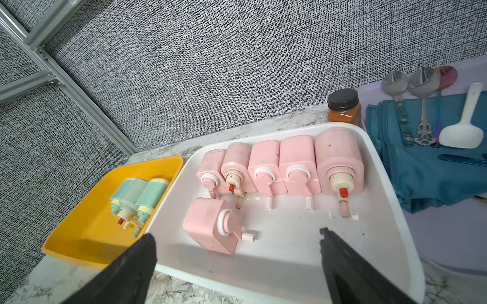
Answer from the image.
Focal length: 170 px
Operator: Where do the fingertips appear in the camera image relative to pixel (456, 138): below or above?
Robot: below
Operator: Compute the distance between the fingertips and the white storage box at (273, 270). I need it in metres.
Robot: 0.191 m
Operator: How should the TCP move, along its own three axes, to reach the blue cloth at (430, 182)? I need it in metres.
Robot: right: 0.233 m; down: 0.039 m; forward: 0.107 m
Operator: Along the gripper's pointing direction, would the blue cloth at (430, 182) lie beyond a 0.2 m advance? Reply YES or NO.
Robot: NO
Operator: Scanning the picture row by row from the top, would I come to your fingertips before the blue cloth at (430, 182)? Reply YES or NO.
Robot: NO
